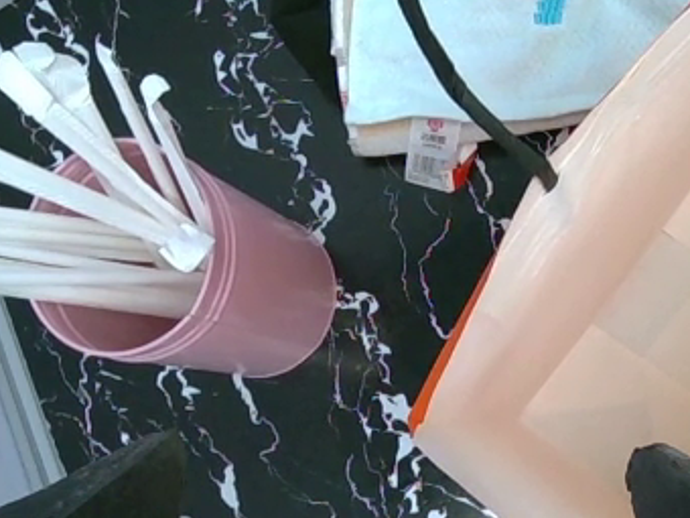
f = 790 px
Between pixel (x=346, y=76) and pixel (x=465, y=338), the nearer to the camera turns out to be pixel (x=465, y=338).
Weighing pixel (x=682, y=88) against pixel (x=459, y=126) for camera distance, the nearer is pixel (x=682, y=88).
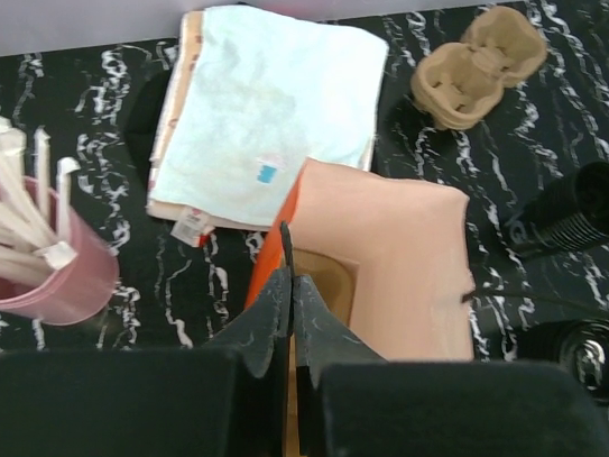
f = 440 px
Between pixel (x=175, y=366) and pixel (x=177, y=272), the nearer to the camera turns out to be pixel (x=175, y=366).
Weighing pixel (x=186, y=429) against pixel (x=497, y=38) for camera distance, the nearer is pixel (x=186, y=429).
